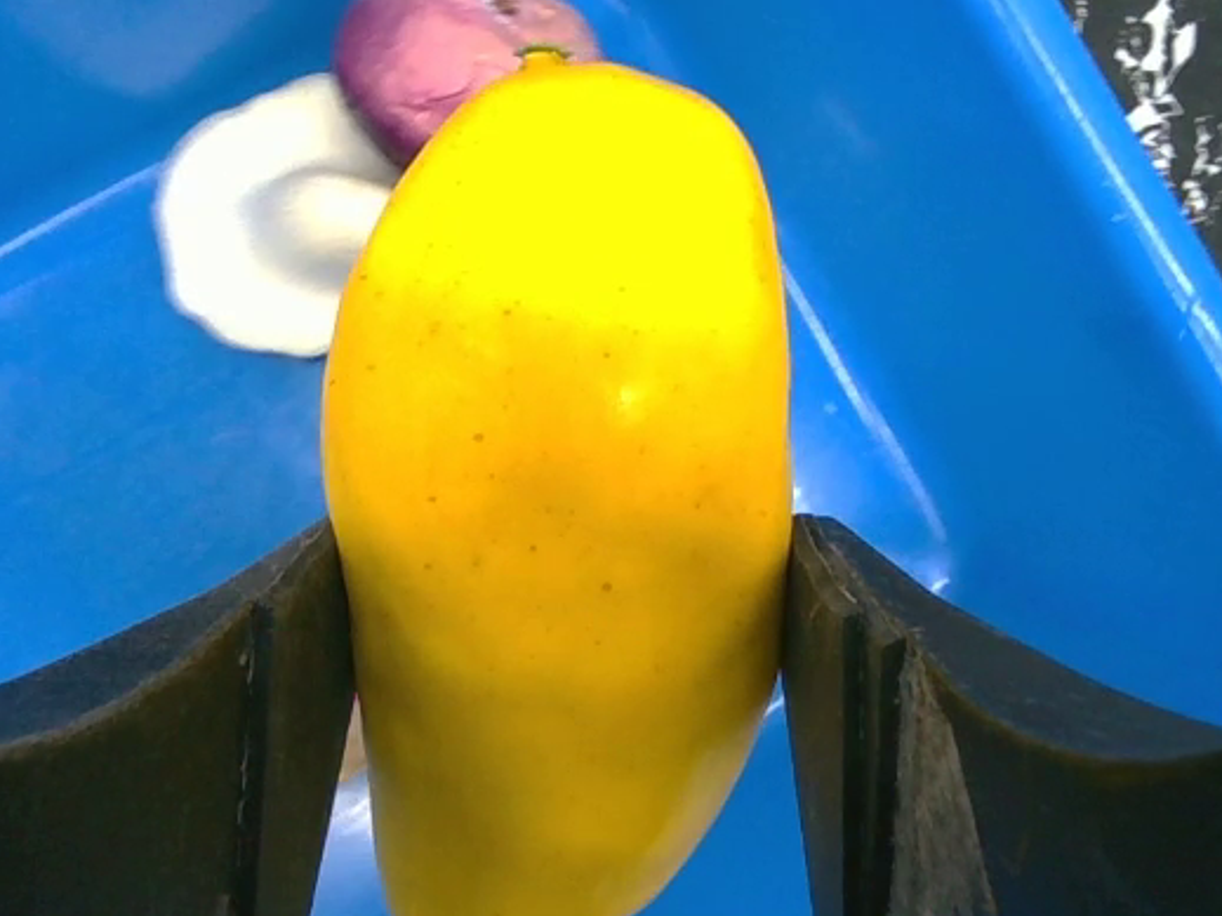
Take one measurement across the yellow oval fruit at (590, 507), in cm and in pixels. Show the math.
True size ≈ 5.5 cm
Opposite edges: (331, 513), (790, 504)
Size in the image = √((790 - 331)² + (513 - 504)²) = 459 px
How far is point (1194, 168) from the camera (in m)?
0.350
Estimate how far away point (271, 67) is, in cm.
29.1
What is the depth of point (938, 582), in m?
0.325
